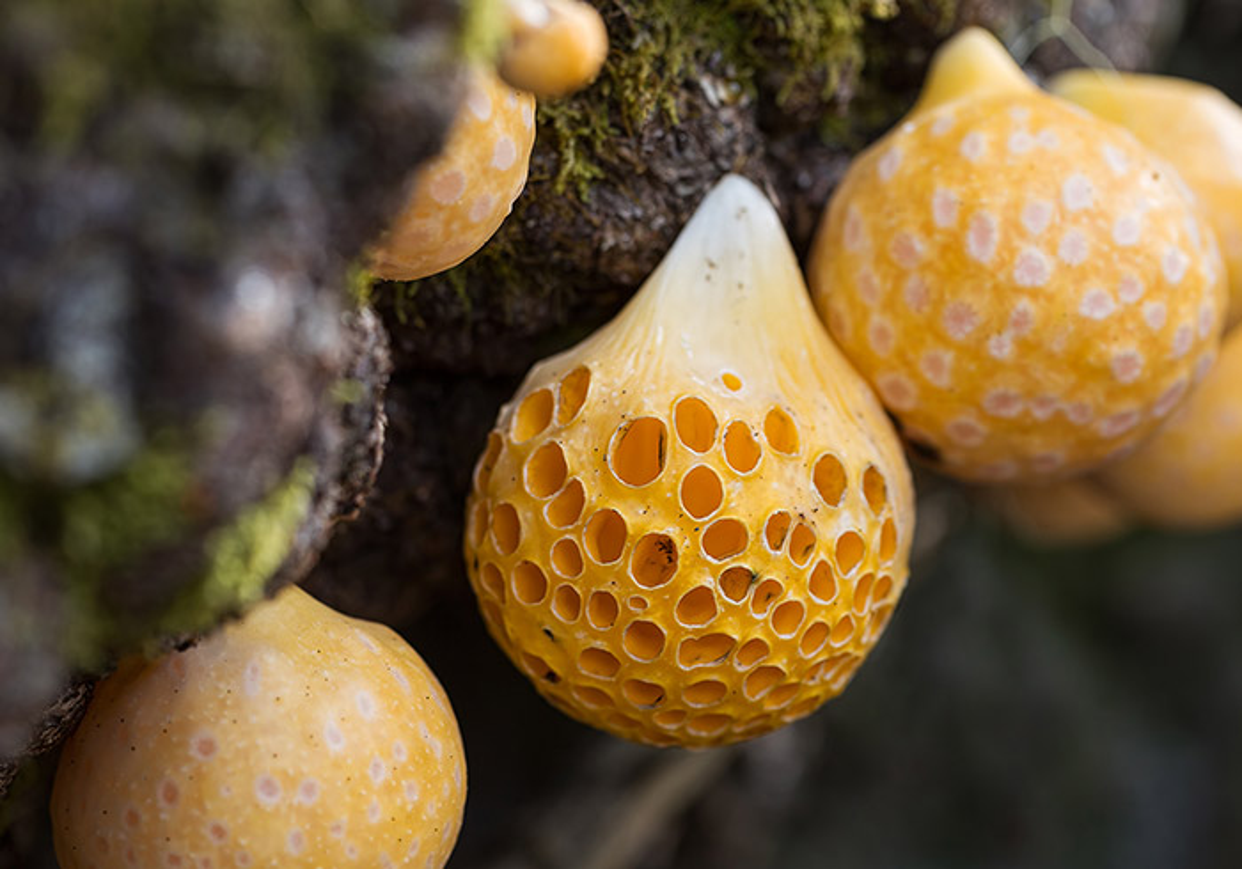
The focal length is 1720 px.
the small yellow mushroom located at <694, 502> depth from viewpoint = 10.3 centimetres.
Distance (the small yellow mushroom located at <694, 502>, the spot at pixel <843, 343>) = 2.0 centimetres.
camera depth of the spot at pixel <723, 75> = 12.2 centimetres.
